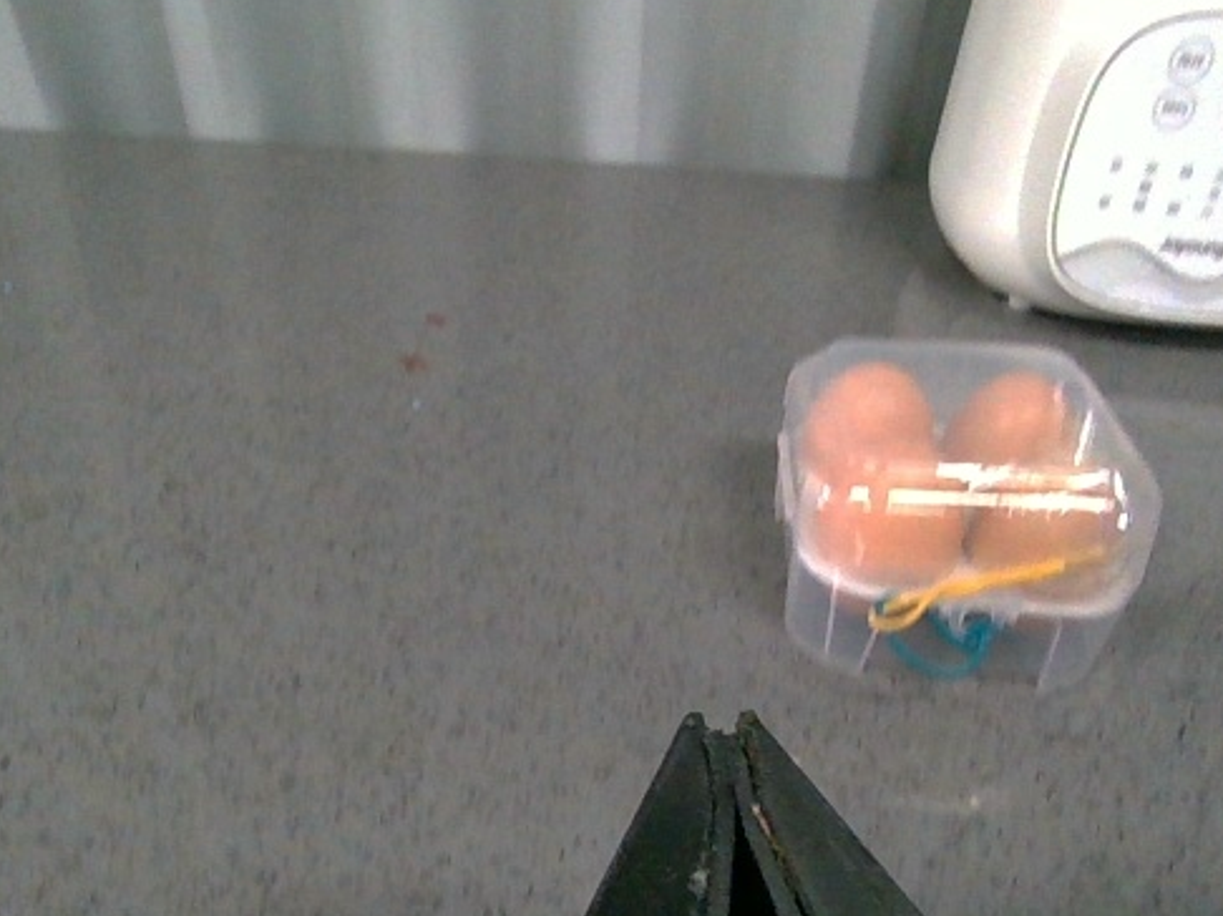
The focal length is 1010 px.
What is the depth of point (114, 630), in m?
0.295
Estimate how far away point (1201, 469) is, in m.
0.411
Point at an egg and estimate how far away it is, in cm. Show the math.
Pixel: (1015, 421)
Endpoints: (943, 439), (1067, 403)
Size in the image = √((1067 - 943)² + (439 - 403)²) = 129 px
True size ≈ 3.9 cm
Depth = focal length · true size / size in the image = 1010 · 3.9 / 129 = 30.5 cm
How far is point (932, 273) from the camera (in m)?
0.579
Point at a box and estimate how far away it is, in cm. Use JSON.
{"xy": [965, 491], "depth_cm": 27.9}
